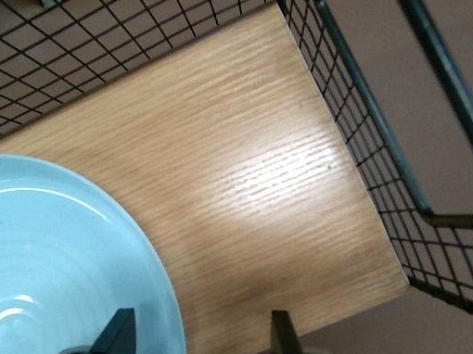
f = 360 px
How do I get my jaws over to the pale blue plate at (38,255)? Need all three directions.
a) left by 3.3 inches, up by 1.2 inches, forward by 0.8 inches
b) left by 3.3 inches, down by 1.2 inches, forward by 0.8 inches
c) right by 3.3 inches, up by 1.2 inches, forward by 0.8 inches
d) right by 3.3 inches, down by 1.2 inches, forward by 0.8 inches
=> a) left by 3.3 inches, up by 1.2 inches, forward by 0.8 inches
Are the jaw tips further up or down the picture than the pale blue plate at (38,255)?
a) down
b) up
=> a) down
